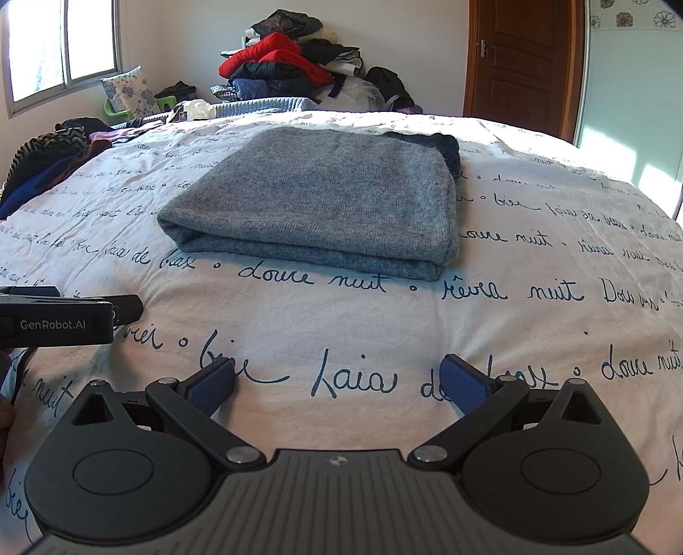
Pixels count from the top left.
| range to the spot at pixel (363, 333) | 15.2 centimeters |
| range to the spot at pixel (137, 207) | 29.7 centimeters |
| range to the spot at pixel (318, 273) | 19.1 centimeters |
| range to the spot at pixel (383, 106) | 187.9 centimeters |
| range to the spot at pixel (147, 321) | 16.0 centimeters |
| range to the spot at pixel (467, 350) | 14.4 centimeters |
